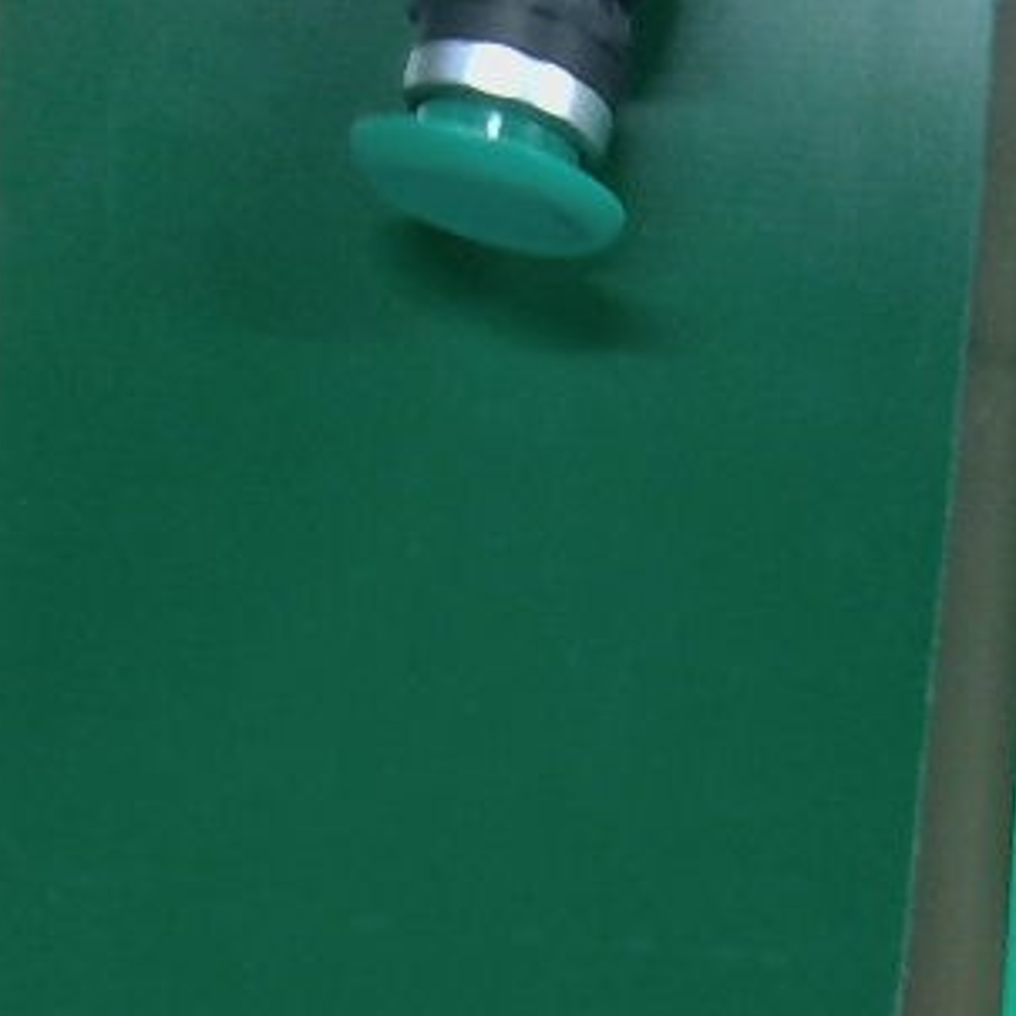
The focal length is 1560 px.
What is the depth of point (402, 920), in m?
0.246
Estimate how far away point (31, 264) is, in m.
0.227
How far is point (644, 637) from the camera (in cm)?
24.3
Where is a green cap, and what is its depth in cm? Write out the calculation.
Location: (482, 169)
Opposite edges: (350, 138), (621, 206)
Span in pixels = sqrt((621 - 350)^2 + (206 - 138)^2) = 279 px
True span: about 3.9 cm
Distance = focal length * true span / span in pixels = 1560 * 3.9 / 279 = 21.8 cm
